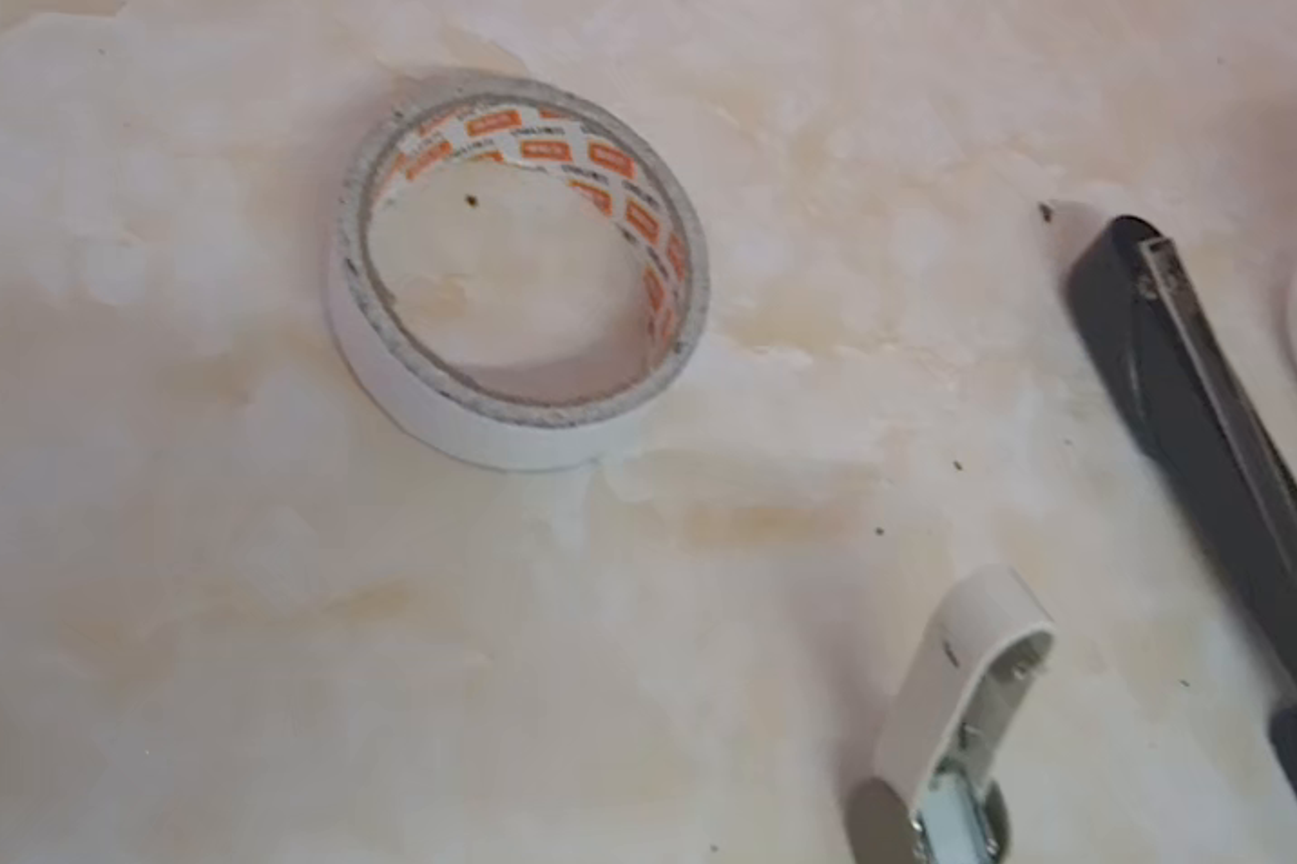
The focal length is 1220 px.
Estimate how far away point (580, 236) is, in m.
0.327
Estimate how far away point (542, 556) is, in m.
0.285
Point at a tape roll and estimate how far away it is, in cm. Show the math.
Position in the image: (482, 116)
Opposite edges: (394, 421), (626, 127)
Apparent size = √((626 - 394)² + (421 - 127)²) = 375 px
Real size ≈ 9.3 cm
Depth = focal length × real size / apparent size = 1220 × 9.3 / 375 = 30.3 cm
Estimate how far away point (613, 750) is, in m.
0.272
